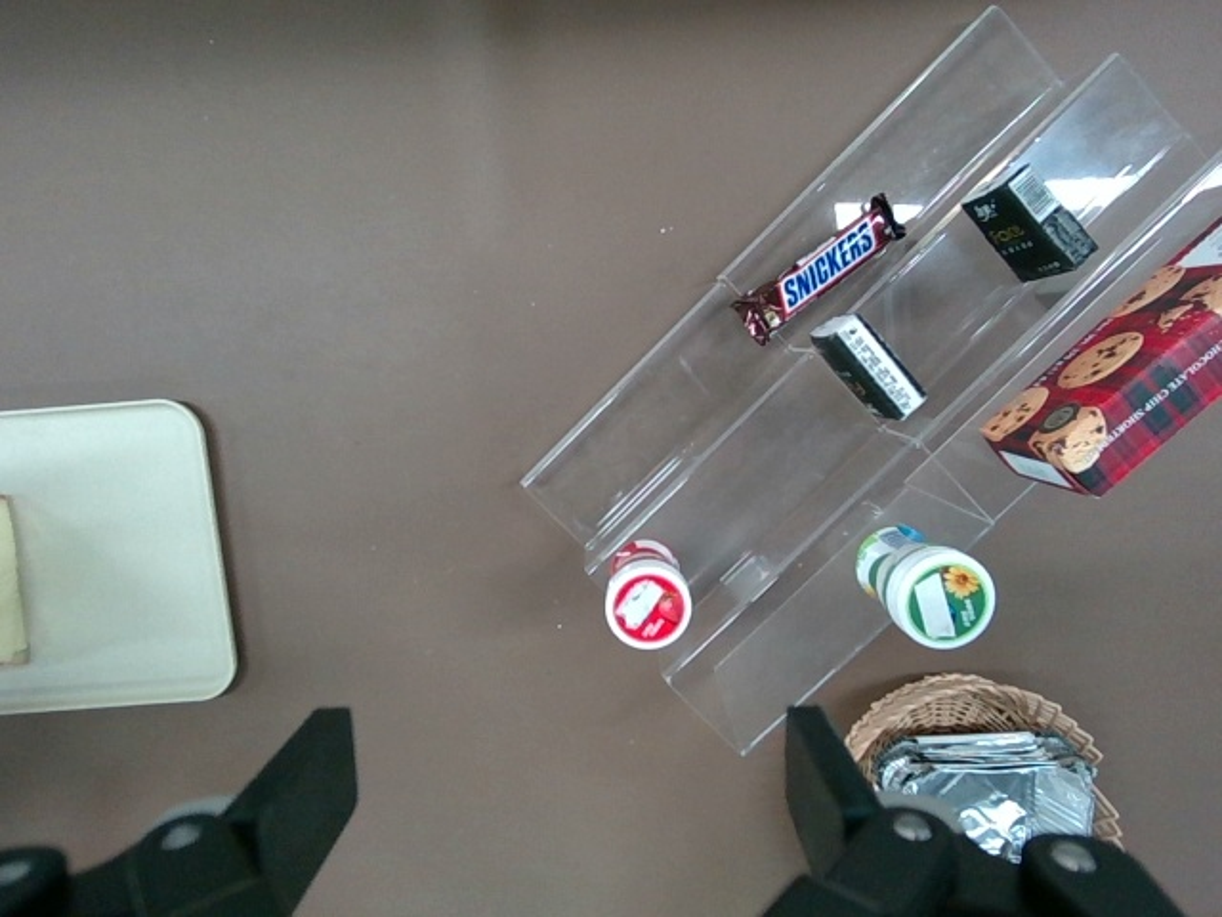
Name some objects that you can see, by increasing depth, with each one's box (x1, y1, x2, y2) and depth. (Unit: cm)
white green-lidded container: [857, 525, 995, 650]; 37.9 cm
white red-lidded container: [605, 539, 693, 650]; 43.1 cm
small black box: [962, 166, 1098, 281]; 45.0 cm
chocolate bar: [811, 315, 926, 420]; 45.4 cm
chocolate bar: [733, 193, 905, 346]; 52.8 cm
clear acrylic display rack: [521, 8, 1203, 753]; 62.2 cm
wicker basket: [846, 674, 1123, 846]; 62.4 cm

